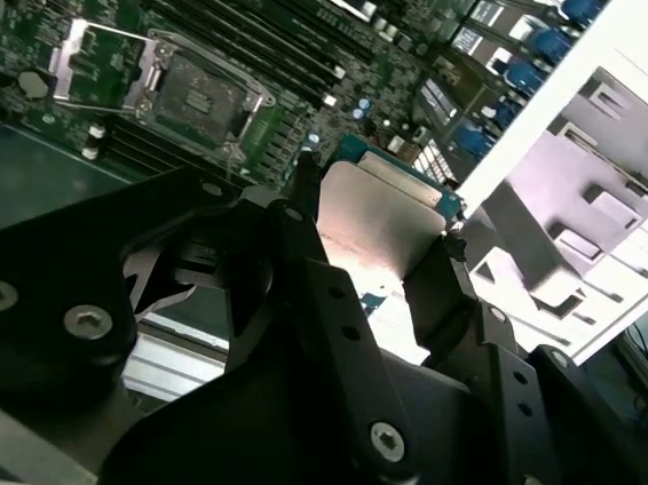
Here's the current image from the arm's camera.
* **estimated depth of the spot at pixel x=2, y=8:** 0.340 meters
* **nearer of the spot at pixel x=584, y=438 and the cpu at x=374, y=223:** the spot at pixel x=584, y=438
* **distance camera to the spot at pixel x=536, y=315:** 0.514 meters
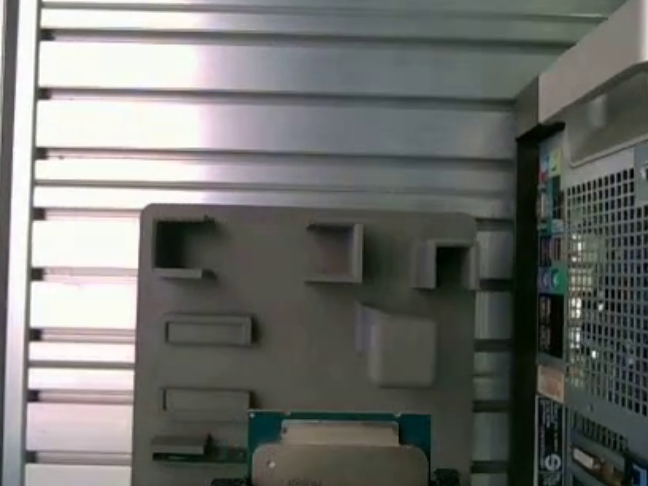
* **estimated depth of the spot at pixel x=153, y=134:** 0.415 meters
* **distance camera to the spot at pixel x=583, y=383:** 0.336 meters
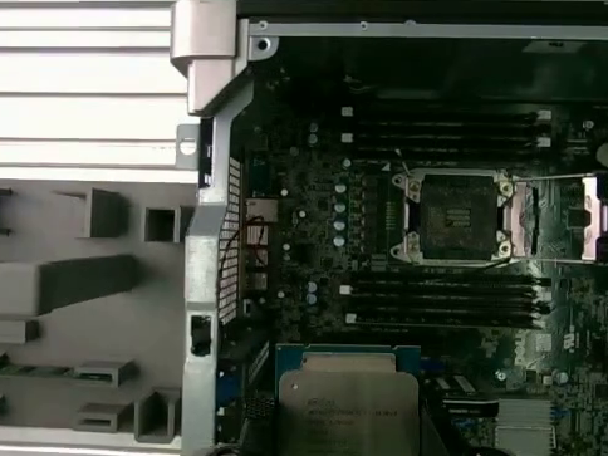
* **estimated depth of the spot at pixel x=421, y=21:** 0.240 meters
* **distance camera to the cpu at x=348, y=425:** 0.150 meters
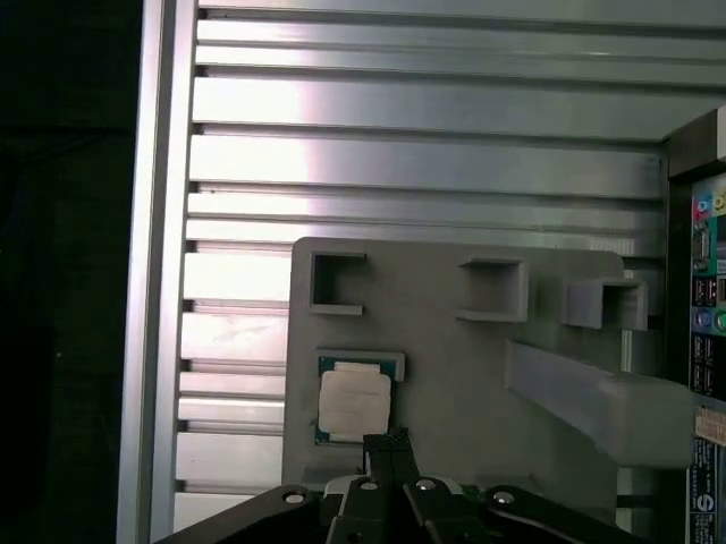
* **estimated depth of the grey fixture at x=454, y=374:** 0.292 meters
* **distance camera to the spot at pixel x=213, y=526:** 0.093 meters
